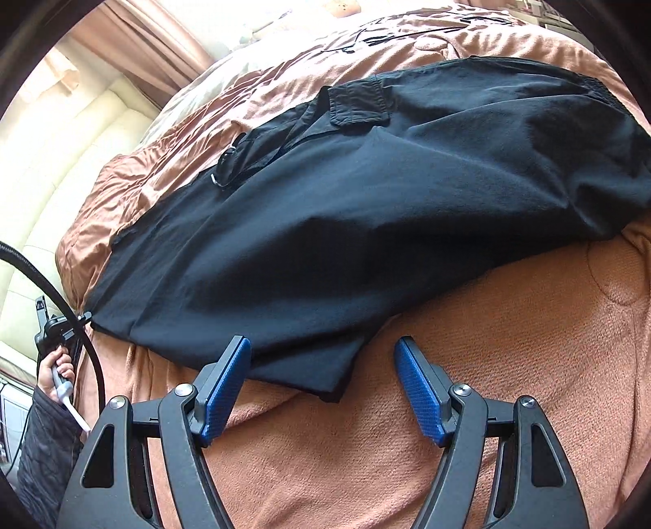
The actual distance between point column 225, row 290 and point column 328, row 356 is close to 7.9 cm.
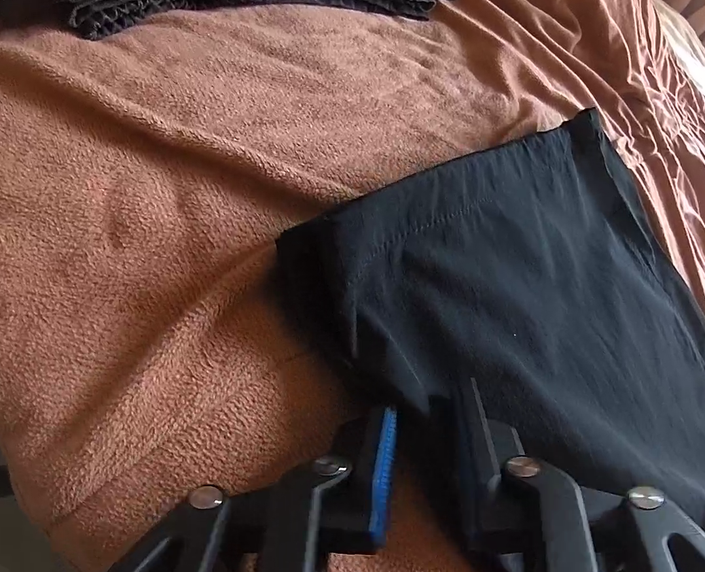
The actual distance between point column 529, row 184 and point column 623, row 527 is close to 16.4 cm.
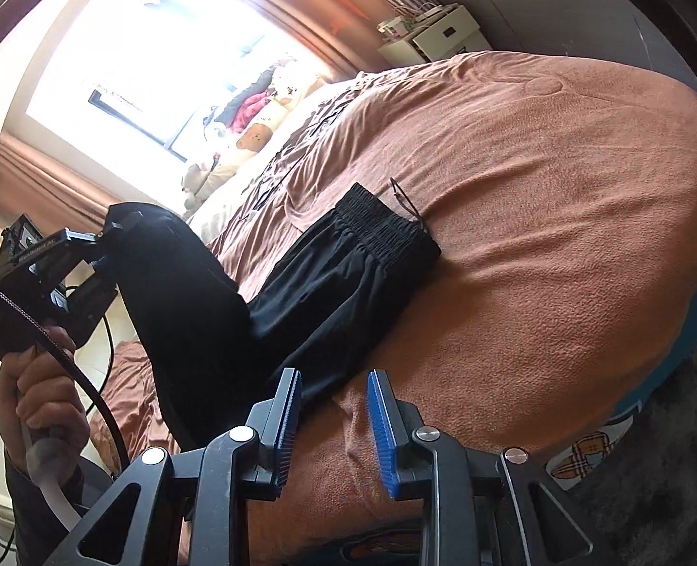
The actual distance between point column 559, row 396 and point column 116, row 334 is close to 188.1 cm.
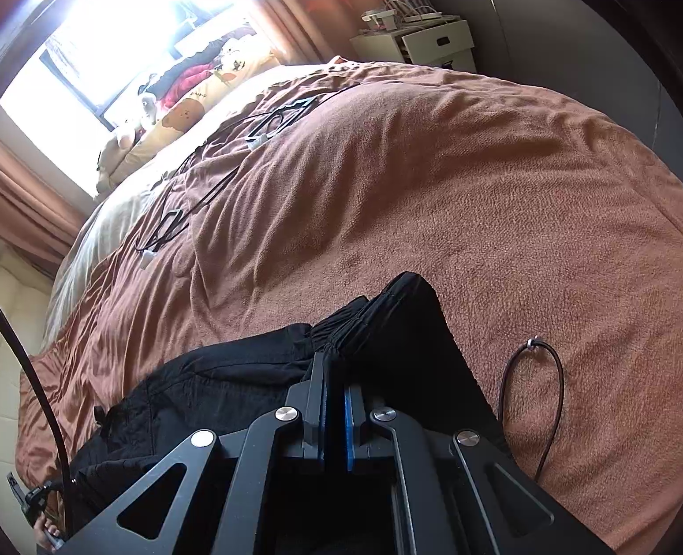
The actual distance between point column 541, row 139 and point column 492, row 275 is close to 15.1 cm.
